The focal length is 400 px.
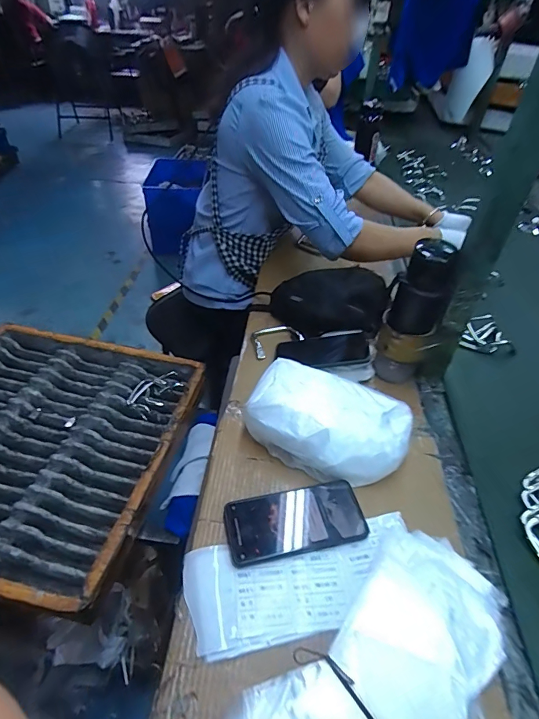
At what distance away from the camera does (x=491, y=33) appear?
1.690 m

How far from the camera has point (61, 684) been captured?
34.99 inches

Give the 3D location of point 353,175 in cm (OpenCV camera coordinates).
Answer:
(22.3, -49.0, 108.4)

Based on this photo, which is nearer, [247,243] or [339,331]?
[339,331]

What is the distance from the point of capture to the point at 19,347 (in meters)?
1.002

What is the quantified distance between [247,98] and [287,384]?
1.948 ft

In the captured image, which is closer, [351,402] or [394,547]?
[394,547]

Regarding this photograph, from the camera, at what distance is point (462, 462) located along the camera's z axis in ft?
1.891

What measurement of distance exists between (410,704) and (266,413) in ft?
1.048

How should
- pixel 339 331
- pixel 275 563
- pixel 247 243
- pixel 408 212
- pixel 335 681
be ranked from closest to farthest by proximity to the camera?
pixel 335 681
pixel 275 563
pixel 339 331
pixel 247 243
pixel 408 212

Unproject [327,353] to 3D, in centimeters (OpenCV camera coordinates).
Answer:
(10.1, -1.1, 70.3)

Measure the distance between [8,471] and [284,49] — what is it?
3.175 feet

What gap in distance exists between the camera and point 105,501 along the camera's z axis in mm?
729

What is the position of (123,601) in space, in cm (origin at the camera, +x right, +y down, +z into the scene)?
(-33.3, 55.1, 91.3)

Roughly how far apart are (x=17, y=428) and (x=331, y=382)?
0.674 m

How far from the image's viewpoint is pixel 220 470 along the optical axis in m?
0.542

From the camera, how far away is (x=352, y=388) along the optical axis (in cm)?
56.6

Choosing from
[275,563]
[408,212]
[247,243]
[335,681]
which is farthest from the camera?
[408,212]

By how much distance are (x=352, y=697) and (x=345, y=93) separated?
7.021 ft

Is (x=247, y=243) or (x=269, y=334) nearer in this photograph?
(x=269, y=334)

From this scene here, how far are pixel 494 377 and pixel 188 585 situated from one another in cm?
64.8

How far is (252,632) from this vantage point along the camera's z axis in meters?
0.404

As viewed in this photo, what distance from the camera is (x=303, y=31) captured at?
2.522 feet
